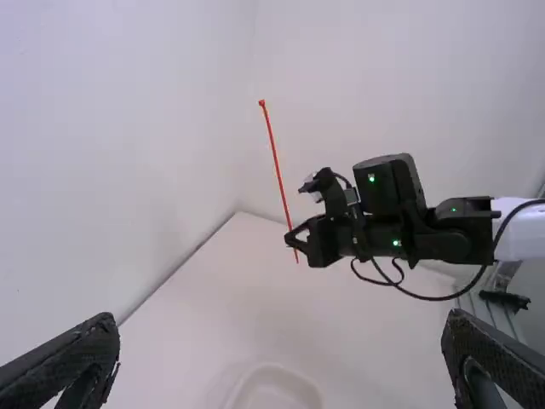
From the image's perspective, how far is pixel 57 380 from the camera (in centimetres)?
6.9

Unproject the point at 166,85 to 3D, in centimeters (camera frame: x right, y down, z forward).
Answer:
(-20.7, -22.3, 60.3)

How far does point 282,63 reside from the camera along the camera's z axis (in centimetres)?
87.5

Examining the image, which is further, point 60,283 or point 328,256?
point 60,283

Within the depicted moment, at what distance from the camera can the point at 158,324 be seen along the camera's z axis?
0.652m

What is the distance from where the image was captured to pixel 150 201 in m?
0.652

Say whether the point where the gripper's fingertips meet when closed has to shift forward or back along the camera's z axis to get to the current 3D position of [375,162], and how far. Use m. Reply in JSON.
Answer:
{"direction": "forward", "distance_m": 0.296}

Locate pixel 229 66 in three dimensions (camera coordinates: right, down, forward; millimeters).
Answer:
(-121, -342, 799)

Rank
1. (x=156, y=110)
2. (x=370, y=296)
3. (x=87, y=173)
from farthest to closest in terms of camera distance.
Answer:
(x=370, y=296), (x=156, y=110), (x=87, y=173)

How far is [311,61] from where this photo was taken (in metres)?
0.850

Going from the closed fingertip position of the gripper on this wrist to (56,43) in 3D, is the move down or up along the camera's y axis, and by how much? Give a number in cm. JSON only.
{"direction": "up", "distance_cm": 23.1}

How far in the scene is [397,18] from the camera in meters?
0.751

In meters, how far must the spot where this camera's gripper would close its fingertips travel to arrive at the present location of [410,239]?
0.316

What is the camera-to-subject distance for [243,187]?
1.070 m

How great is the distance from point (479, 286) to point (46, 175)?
98.4 centimetres

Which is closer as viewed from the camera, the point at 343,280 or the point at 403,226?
the point at 403,226

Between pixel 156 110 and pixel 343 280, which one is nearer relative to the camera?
pixel 156 110

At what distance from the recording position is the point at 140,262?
2.196 ft

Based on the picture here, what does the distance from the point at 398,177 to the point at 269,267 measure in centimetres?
55.7

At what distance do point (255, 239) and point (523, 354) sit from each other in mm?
917

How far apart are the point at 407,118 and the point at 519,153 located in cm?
26.9

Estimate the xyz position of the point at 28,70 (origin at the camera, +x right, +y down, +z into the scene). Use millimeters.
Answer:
(-285, -156, 374)

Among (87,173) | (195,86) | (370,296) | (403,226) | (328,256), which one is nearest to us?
(403,226)

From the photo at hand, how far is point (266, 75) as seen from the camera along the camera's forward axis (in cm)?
90.1

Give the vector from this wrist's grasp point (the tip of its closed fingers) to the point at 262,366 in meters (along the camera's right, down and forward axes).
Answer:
(-0.030, 0.239, 0.474)

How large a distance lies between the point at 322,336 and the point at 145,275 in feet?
1.289

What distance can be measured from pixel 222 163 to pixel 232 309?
395mm
